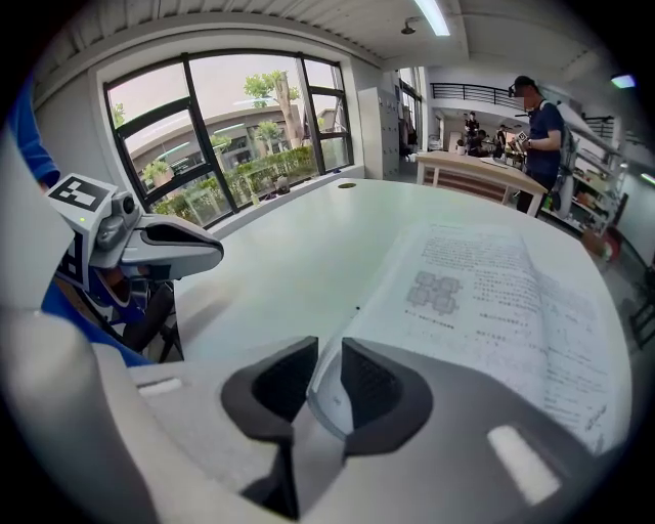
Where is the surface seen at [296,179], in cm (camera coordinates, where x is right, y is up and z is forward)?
(-56.9, 139.1, 242.6)

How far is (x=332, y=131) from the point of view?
244.4 centimetres

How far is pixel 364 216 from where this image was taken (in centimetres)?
29.4

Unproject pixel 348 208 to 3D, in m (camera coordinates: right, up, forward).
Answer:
(0.042, 0.119, 0.336)

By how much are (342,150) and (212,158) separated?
8.117 feet

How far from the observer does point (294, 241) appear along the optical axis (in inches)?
10.54

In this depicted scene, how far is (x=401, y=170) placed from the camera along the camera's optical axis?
357.5 cm

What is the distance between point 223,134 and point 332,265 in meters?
2.352

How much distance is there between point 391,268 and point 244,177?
235.8 centimetres

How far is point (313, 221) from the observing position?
1.024 ft

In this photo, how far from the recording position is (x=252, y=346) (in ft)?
0.426

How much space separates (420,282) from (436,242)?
9.0cm

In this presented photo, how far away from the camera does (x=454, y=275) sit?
15.0 cm

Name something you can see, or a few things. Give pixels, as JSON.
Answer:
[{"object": "book", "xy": [492, 298]}]

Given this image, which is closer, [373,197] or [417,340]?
[417,340]

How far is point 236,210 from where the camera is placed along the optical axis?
1801 mm

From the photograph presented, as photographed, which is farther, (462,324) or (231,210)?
(231,210)

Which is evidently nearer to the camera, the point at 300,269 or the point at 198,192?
the point at 300,269
